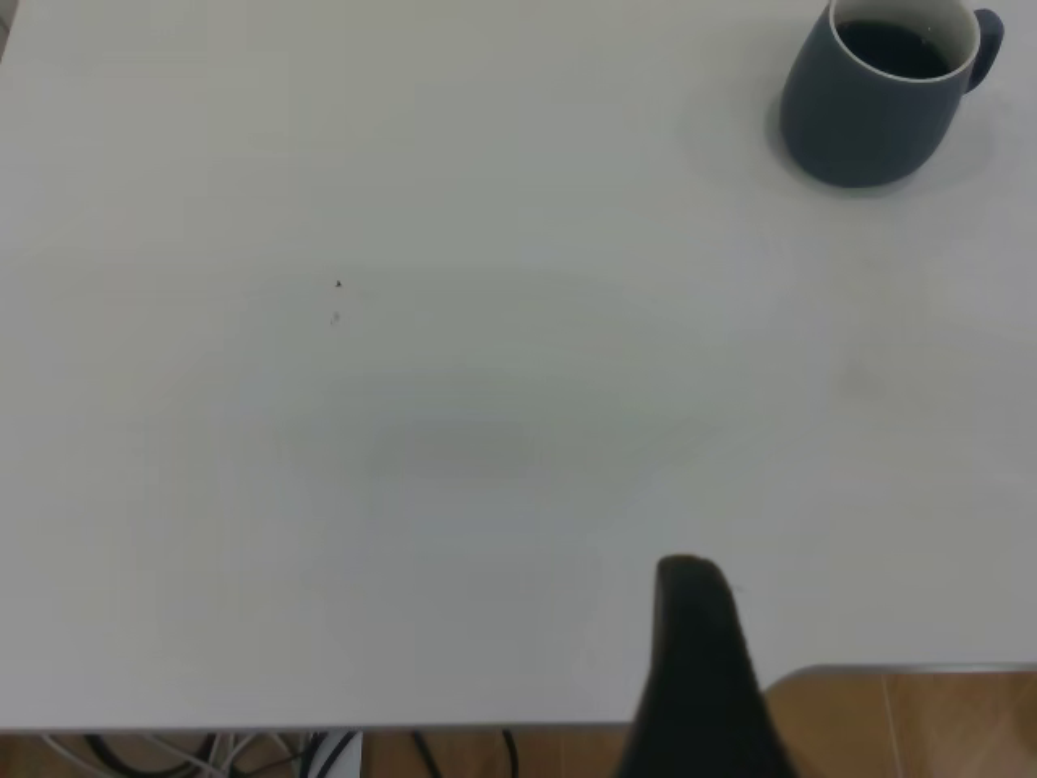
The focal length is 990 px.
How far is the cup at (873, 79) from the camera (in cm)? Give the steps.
Actual size ~ 9.0 cm
Edges: (804, 42), (951, 120)
Size in pixels = sqrt((951 - 804)**2 + (120 - 42)**2) = 166 px
Depth = focal length * actual size / size in pixels = 990 * 9.0 / 166 = 53.7 cm
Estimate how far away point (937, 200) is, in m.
0.594
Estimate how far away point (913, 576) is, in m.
0.495
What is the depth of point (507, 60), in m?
0.635
